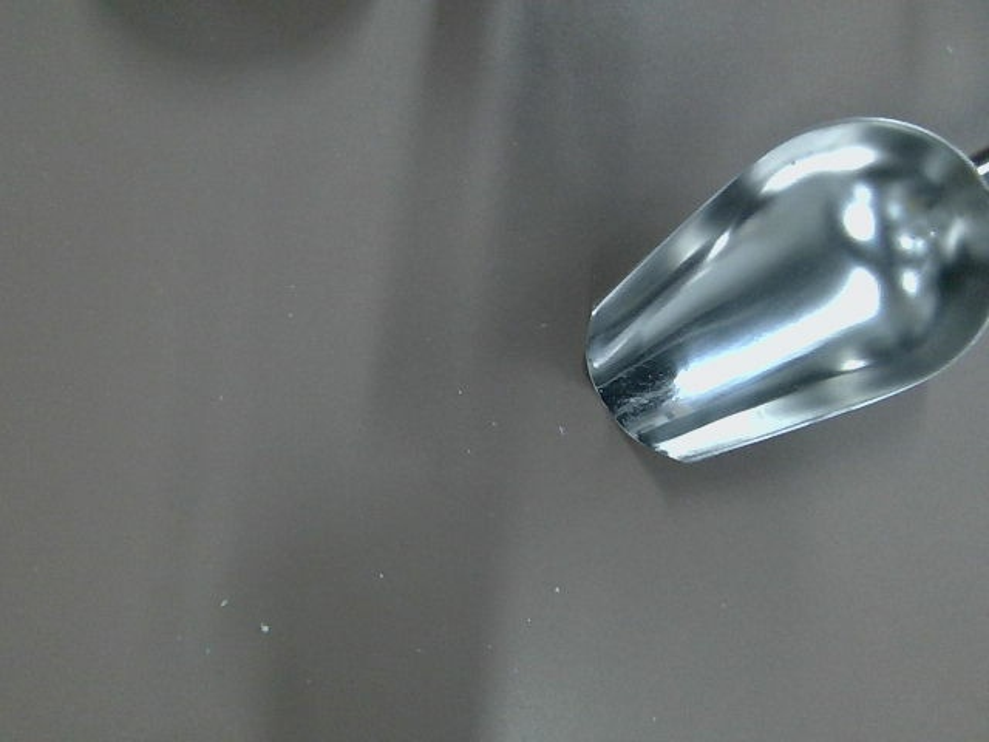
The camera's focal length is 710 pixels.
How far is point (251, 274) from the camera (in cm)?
29.9
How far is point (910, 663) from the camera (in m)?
0.280
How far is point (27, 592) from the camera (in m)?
0.292
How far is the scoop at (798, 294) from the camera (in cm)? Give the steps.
True span ≈ 10.2 cm
Edge pixels: (755, 162), (839, 415)
Apparent span = √((839 − 755)² + (415 − 162)²) = 267 px
Depth = focal length × true span / apparent span = 710 × 10.2 / 267 = 27.1 cm
